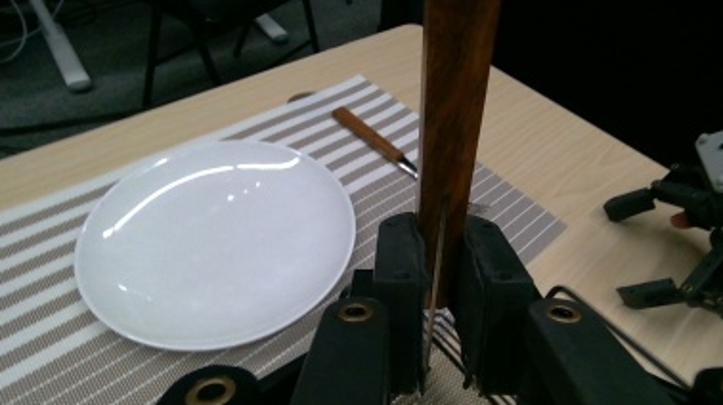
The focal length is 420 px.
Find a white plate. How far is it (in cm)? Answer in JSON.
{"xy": [215, 247], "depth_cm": 32.2}
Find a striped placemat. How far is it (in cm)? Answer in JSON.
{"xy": [81, 379], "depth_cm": 25.7}
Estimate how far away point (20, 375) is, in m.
0.255
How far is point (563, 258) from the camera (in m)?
0.357
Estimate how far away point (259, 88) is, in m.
0.466
